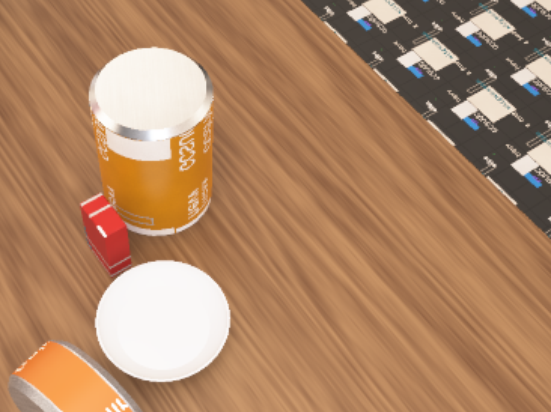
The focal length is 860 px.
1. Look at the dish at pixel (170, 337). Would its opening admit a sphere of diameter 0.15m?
no
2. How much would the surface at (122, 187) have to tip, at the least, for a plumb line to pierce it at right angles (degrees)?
90 degrees
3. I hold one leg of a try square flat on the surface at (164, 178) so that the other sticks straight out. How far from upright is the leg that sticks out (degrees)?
90 degrees
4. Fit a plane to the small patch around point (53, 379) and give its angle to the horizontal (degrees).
14 degrees
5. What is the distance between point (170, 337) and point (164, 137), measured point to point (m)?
0.13m
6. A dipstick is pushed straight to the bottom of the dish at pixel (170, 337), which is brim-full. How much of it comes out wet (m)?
0.01m
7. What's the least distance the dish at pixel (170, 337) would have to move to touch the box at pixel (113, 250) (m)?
0.01m
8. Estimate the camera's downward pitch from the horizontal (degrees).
55 degrees
